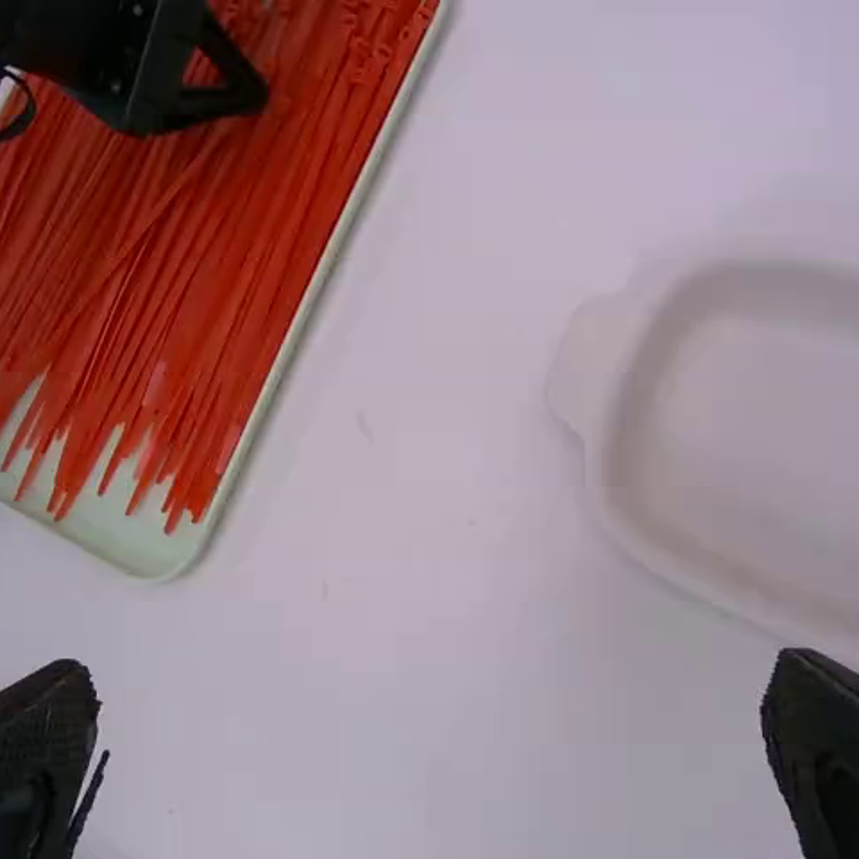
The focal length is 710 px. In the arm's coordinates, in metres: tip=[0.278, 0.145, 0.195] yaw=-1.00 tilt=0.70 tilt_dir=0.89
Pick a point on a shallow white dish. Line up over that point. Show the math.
Shallow white dish: at (784, 450)
Spot straight below the gripper: (568, 619)
Gap right in the image: about 0.095 m
Gap up in the image: about 0.071 m
Image right, in the arm's axes = (cos(yaw), sin(yaw)) = (cos(-1.00), sin(-1.00)) = (0.540, -0.841)
Image up, in the arm's axes = (-sin(yaw), cos(yaw)) = (0.841, 0.540)
Move = gap right * image right + gap up * image up = 0.095 * (0.540, -0.841) + 0.071 * (0.841, 0.540) = (0.111, -0.042) m
Target = tip + move = (0.278, 0.145) + (0.111, -0.042) = (0.389, 0.103) m
Length of the move = sqrt(0.111^2 + (-0.042)^2) = 0.119 m
Lined up to begin with (within 0.02 m)? 0.119 >= 0.02, so no
